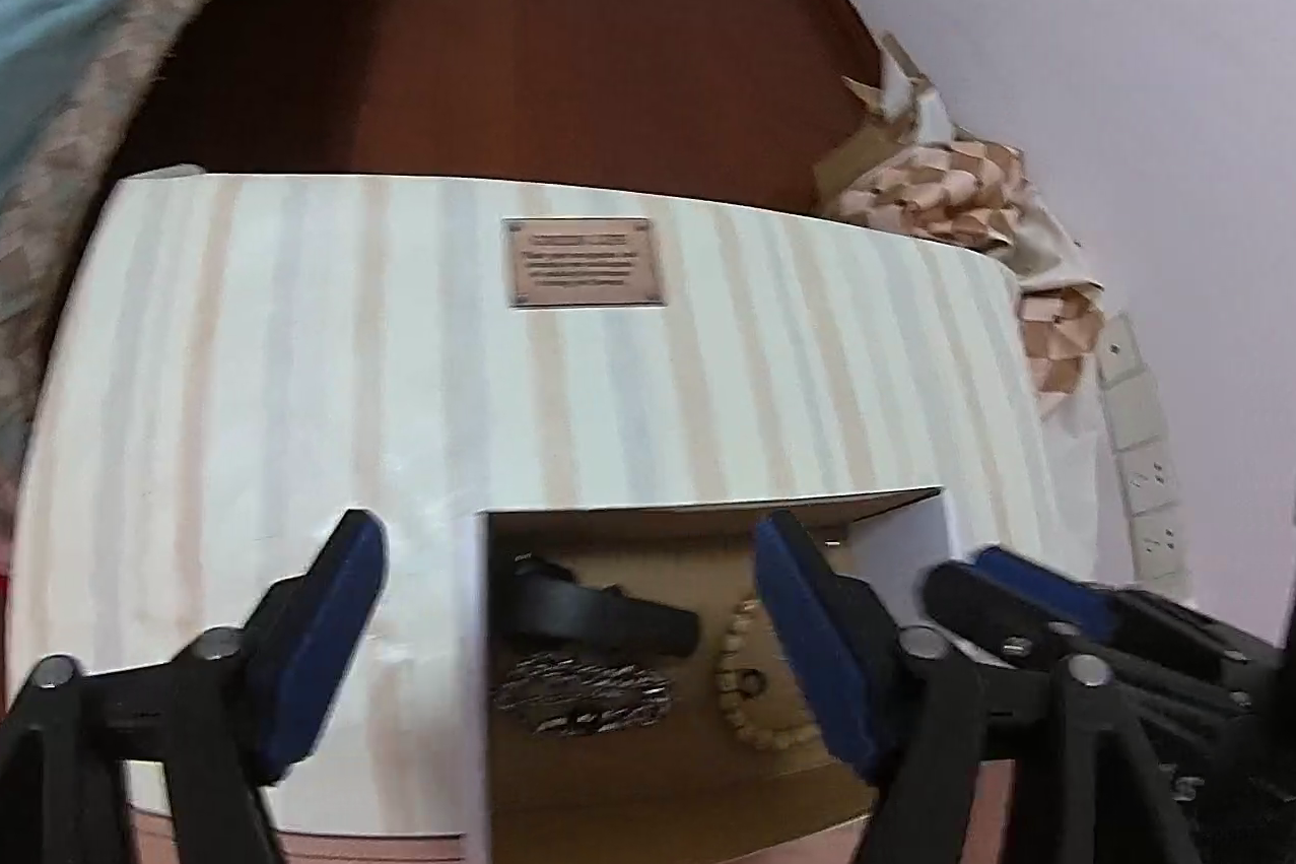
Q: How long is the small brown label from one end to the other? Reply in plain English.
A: That's around 7 centimetres.
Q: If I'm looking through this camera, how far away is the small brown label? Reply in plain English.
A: Estimated at 30 centimetres.
